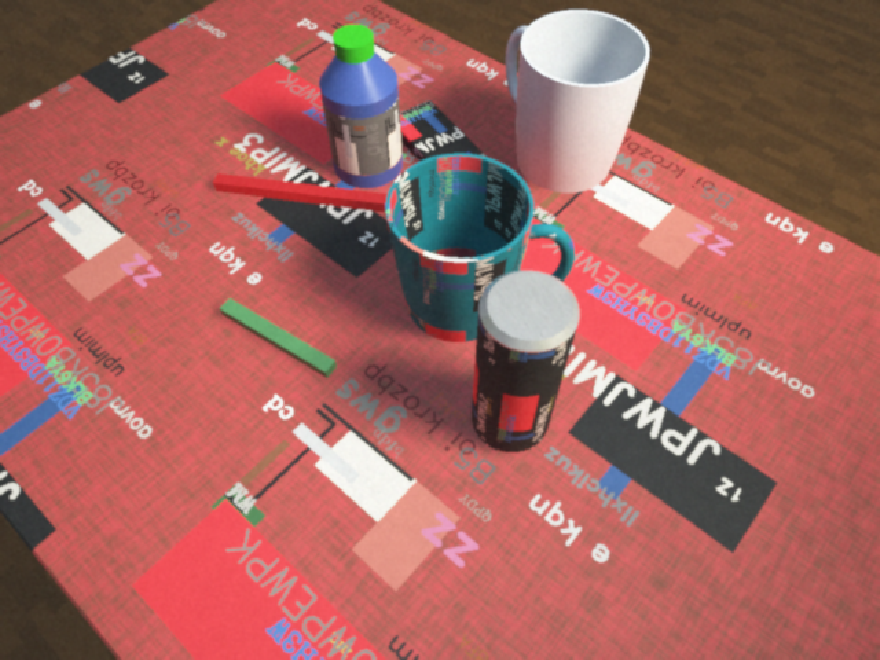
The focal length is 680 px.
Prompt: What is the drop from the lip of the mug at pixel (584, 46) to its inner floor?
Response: 10.7 cm

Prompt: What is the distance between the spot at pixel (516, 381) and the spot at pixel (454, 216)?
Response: 17.9 cm

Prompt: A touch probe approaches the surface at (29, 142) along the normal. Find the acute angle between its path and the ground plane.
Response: 90 degrees

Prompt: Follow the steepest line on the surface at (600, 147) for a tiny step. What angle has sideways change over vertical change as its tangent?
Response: 4 degrees

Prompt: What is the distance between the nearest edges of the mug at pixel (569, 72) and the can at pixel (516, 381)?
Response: 19.0 cm

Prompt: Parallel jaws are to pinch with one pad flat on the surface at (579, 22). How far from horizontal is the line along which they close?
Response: 0 degrees

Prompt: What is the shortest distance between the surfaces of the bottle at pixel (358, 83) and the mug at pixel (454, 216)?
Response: 9.2 cm

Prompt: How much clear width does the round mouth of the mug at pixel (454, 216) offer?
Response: 9.0 cm

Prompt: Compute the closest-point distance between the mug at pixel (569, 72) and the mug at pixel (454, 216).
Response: 8.8 cm

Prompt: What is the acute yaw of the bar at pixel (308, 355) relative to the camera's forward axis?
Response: 56 degrees

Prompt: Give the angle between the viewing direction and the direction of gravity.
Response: 34 degrees

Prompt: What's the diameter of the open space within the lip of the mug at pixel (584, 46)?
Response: 9.2 cm

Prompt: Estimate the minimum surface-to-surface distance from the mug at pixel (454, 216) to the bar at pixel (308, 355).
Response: 6.5 cm

